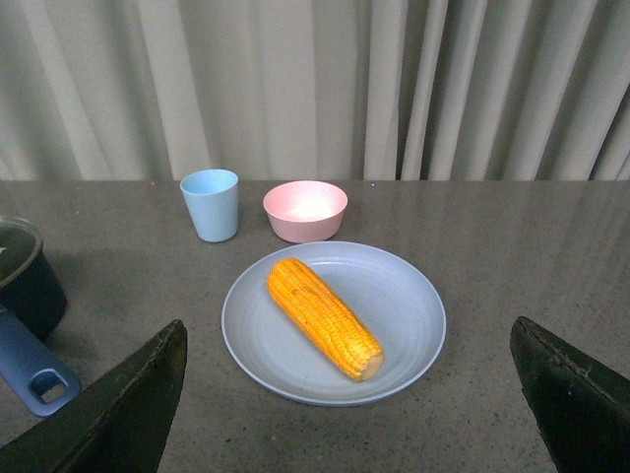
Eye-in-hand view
What is the distance that the fingertips are from the cup? Answer in m. No need to be exact.
0.43 m
how much distance between gripper fingers and the corn
Answer in m. No need to be exact.
0.27 m
